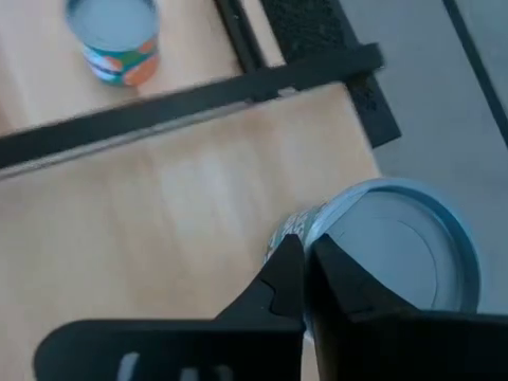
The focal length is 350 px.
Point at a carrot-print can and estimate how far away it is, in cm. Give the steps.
Position in the image: (114, 24)
Endpoints: (82, 42), (157, 42)
Size in the image = 157 - 82 = 75 px
Physical size ~ 5.2 cm
Distance from the camera = focal length * physical size / size in the image = 350 * 5.2 / 75 = 24.3 cm
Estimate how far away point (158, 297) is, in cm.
27.4
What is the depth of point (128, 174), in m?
0.284
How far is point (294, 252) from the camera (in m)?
0.089
